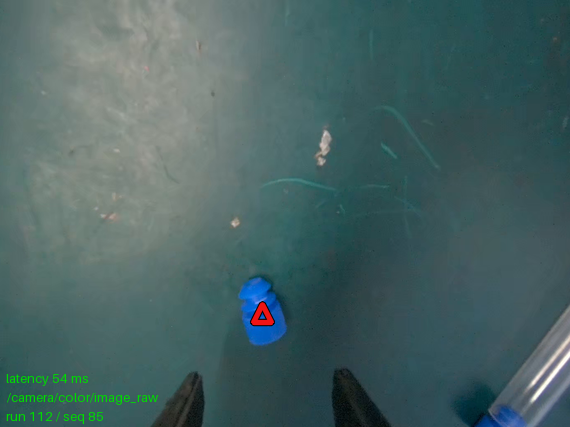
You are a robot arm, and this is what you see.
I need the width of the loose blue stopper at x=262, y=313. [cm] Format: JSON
{"value_cm": 1.6}
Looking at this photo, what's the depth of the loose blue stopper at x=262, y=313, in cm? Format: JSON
{"value_cm": 10.8}
